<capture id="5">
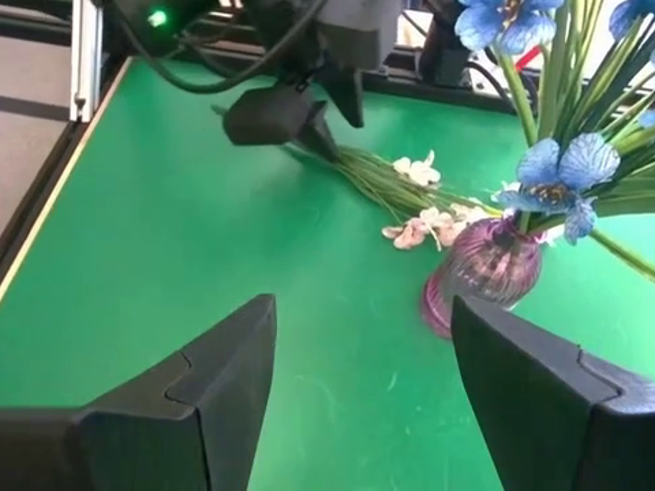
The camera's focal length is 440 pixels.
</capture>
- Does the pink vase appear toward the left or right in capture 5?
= right
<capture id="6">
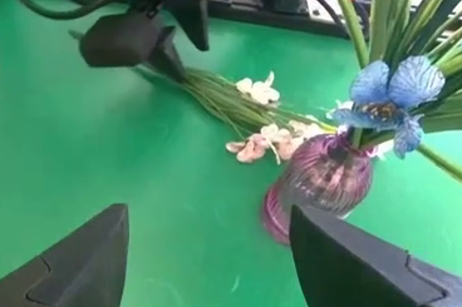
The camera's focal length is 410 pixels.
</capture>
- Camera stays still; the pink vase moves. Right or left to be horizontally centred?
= left
